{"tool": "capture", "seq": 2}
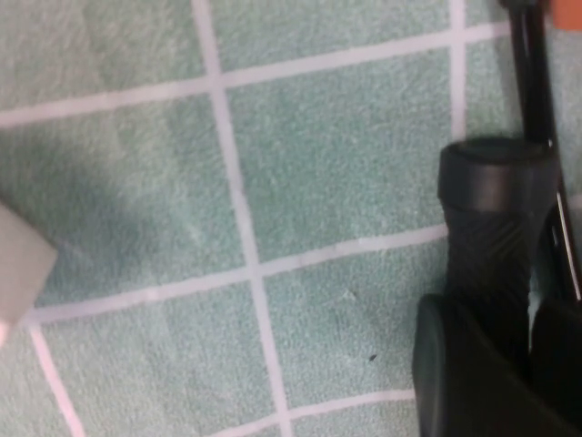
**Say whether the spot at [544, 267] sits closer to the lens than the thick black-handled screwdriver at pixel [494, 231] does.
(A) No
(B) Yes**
(A) No

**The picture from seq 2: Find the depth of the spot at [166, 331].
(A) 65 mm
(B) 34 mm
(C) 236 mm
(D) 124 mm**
(D) 124 mm

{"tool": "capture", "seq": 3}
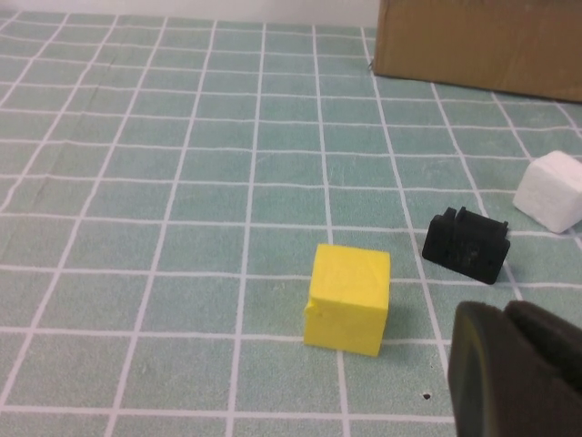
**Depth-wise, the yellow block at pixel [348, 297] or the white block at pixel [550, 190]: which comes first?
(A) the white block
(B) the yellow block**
(B) the yellow block

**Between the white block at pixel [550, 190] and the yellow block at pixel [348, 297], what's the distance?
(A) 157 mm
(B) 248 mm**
(A) 157 mm

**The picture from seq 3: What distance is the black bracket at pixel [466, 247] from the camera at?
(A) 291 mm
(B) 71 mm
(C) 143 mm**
(A) 291 mm

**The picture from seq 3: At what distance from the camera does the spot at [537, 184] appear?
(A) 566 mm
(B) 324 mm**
(B) 324 mm

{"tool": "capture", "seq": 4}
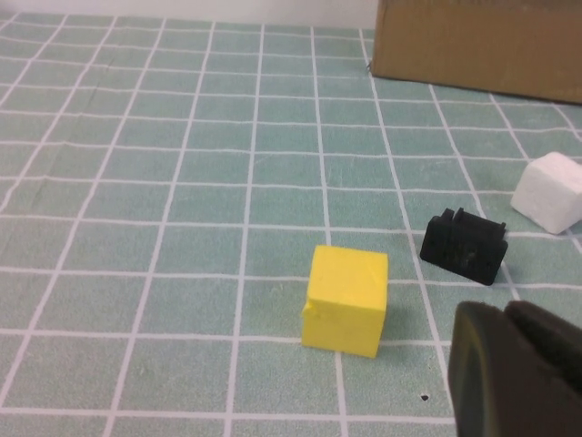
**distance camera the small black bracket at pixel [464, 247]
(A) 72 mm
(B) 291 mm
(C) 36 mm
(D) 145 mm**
(B) 291 mm

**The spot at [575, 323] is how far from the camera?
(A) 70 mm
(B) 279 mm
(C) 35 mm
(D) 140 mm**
(B) 279 mm

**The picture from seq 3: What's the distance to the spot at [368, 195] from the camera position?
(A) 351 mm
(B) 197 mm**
(A) 351 mm

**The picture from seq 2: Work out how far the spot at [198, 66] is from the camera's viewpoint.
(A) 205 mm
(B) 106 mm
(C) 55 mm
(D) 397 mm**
(B) 106 mm

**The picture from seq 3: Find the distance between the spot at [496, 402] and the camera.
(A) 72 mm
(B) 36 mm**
(A) 72 mm

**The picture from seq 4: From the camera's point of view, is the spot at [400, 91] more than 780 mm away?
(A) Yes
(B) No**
(B) No

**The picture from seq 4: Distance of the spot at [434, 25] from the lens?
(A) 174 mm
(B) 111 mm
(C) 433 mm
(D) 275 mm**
(C) 433 mm

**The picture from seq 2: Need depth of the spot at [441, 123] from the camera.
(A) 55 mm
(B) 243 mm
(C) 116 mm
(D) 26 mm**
(C) 116 mm

